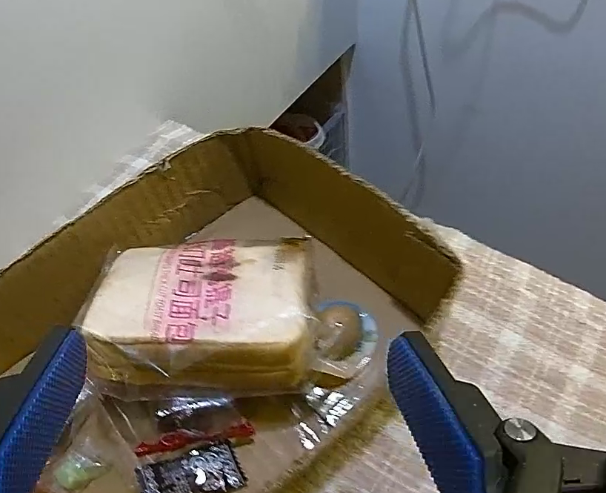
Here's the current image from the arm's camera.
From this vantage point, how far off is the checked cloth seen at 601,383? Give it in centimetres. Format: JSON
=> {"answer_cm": 21.2}
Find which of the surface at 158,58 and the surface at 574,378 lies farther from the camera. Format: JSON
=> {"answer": "surface at 158,58"}
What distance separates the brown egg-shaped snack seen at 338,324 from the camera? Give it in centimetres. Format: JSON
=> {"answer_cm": 24.6}
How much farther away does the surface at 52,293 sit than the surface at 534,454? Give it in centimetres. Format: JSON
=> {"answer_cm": 16.5}
